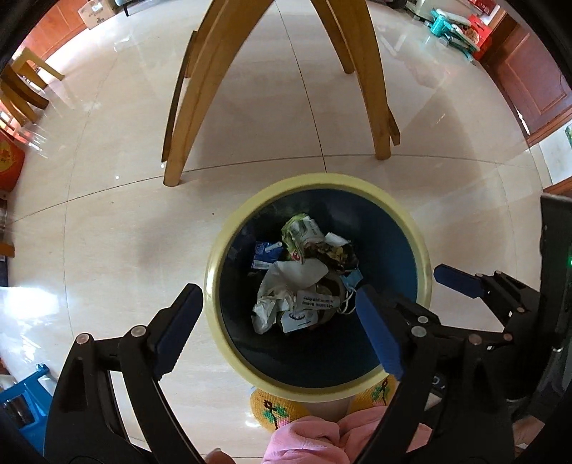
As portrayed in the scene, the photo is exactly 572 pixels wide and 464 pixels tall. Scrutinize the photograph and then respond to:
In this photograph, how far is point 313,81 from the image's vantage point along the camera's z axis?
0.558 metres

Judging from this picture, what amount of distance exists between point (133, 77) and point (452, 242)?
3.961 ft

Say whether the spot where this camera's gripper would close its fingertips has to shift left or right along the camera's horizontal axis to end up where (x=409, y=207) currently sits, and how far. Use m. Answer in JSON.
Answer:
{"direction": "right", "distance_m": 0.333}

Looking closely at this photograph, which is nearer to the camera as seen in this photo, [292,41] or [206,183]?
[206,183]

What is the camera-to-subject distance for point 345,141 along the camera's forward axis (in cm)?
52.4

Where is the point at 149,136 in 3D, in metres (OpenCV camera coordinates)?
(-0.367, -0.245, 0.508)

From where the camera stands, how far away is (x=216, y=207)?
48.7cm

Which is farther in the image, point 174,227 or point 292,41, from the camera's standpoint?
point 292,41

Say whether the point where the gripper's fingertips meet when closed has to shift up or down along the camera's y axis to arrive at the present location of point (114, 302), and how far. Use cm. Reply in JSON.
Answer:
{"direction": "down", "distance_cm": 17.4}

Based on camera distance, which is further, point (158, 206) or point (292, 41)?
point (292, 41)

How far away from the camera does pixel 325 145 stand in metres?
0.521

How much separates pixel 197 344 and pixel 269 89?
0.688 metres

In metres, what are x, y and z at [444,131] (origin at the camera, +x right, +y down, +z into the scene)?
(0.558, -0.313, 0.544)

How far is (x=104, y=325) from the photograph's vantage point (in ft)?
1.361

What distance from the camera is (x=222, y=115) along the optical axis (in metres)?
0.531

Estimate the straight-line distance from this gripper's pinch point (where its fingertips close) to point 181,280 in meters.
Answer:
0.402

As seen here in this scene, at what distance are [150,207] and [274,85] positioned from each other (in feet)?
1.576

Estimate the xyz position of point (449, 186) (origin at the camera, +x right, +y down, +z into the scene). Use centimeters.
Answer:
(51.2, -11.2, 51.2)

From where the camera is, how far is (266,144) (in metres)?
0.518

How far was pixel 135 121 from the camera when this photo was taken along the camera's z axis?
51.8cm

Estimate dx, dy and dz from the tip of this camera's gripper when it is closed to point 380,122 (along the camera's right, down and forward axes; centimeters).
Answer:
(17.6, -21.3, 19.9)

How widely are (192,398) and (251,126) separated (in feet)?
2.340

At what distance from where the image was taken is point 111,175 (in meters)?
0.489

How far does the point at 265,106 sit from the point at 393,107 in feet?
1.276

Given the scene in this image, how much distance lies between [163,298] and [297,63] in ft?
2.550
